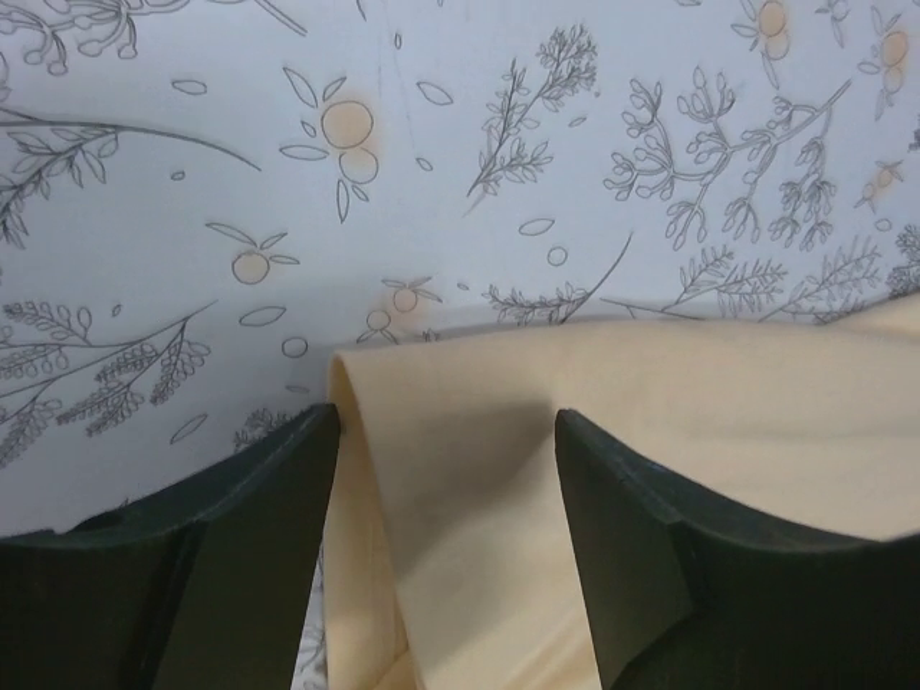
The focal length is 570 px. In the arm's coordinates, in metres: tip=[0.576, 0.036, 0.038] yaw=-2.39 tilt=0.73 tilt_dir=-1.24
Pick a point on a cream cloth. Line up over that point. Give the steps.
Cream cloth: pixel (454, 592)
Spot straight below the gripper: (443, 418)
Error right in the picture ~ 0.002 m
Error up in the picture ~ -0.053 m
Picture right, in the arm's axes = (cos(yaw), sin(yaw)) = (cos(-2.39), sin(-2.39)) = (-0.731, -0.683)
Picture up, in the arm's axes = (-sin(yaw), cos(yaw)) = (0.683, -0.731)
Move = error right * picture right + error up * picture up = 0.002 * (-0.731, -0.683) + (-0.053) * (0.683, -0.731) = (-0.038, 0.037) m
Target = tip + move = (0.576, 0.036) + (-0.038, 0.037) = (0.538, 0.073) m
Distance to move = sqrt((-0.038)**2 + 0.037**2) = 0.053 m
Lined up already (within 0.02 m)? 0.053 >= 0.02, so no
